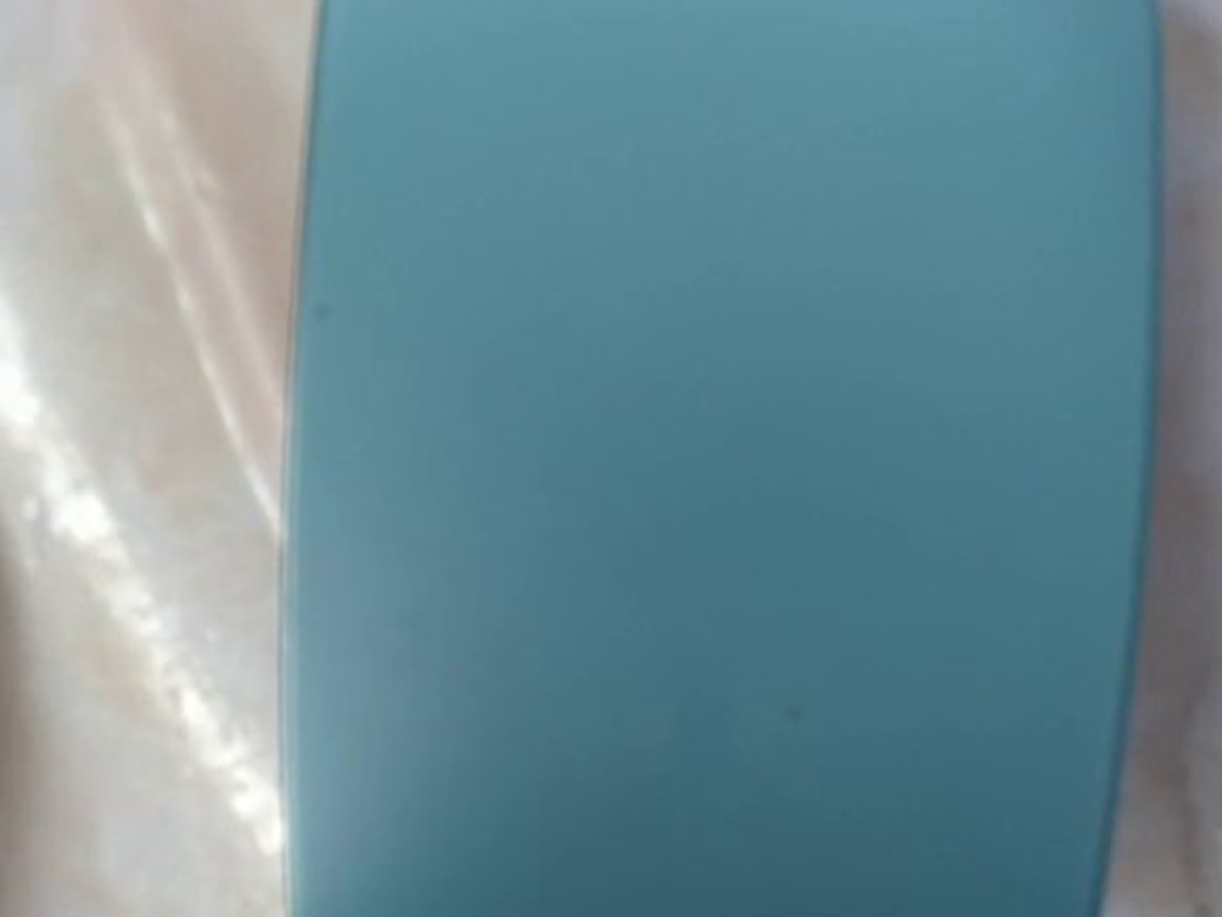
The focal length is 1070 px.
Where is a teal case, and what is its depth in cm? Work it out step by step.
Location: (726, 341)
Edges: (291, 494), (1145, 494)
Size in pixels = 1145 − 291 = 854 px
Actual size ≈ 7.0 cm
Depth = focal length × actual size / size in pixels = 1070 × 7.0 / 854 = 8.8 cm
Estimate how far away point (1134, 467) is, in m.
0.084
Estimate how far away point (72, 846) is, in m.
0.124
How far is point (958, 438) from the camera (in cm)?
8.4
